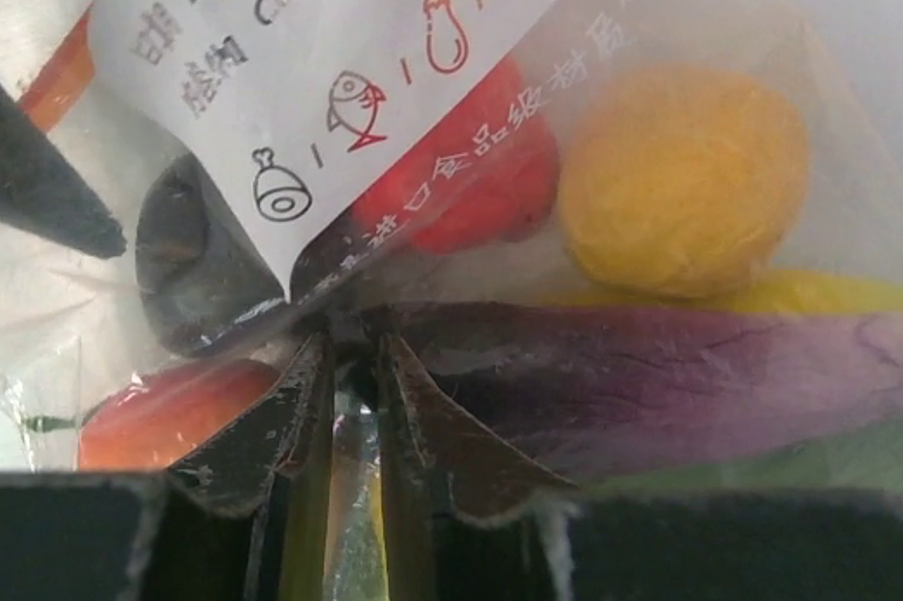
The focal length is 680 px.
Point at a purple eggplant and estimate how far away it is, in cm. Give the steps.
Pixel: (669, 374)
Opposite edges: (651, 470), (654, 309)
Size in pixels = √((654 - 651)² + (470 - 309)²) = 161 px
Actual size ≈ 3.8 cm
Depth = focal length · actual size / size in pixels = 680 · 3.8 / 161 = 16.0 cm
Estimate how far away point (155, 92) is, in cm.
11.7
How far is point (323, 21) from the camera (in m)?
0.115
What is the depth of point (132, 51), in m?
0.114
